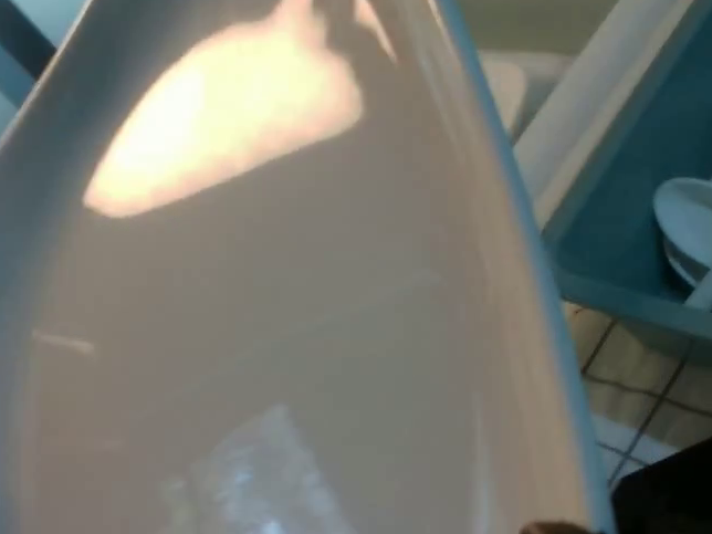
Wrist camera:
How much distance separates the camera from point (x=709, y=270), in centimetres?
57.9

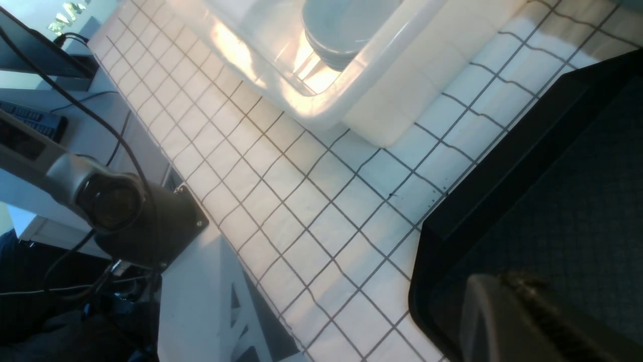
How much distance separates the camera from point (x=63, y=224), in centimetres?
114.6

